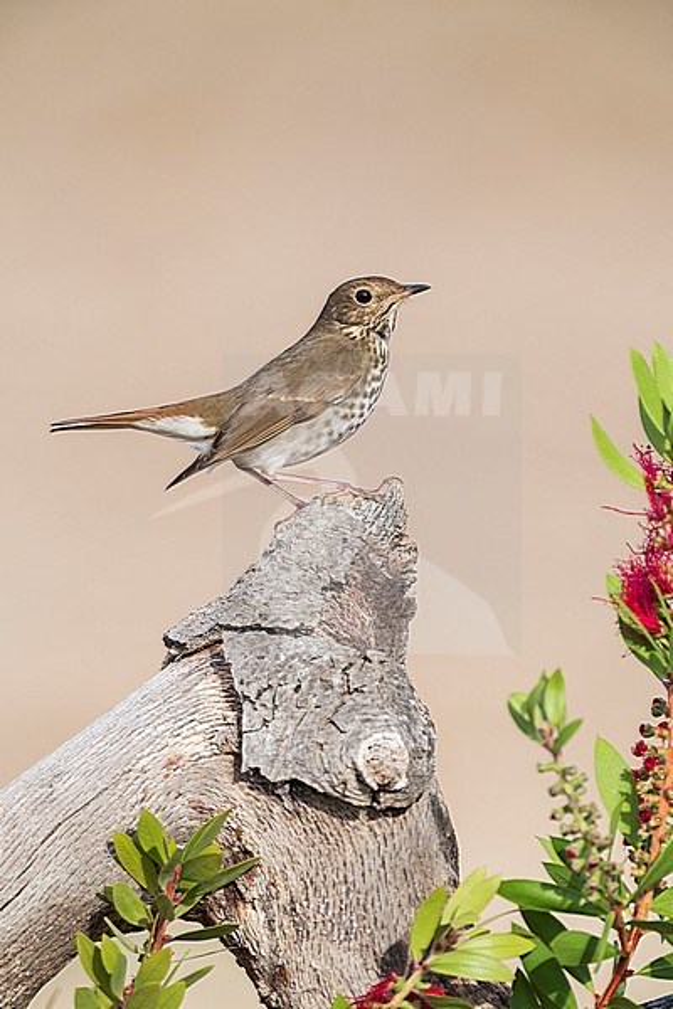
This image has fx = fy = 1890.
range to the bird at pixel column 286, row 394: 76.9 centimetres.
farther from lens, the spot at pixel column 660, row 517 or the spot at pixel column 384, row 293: The spot at pixel column 384, row 293.
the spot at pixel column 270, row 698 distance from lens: 52.2 centimetres.
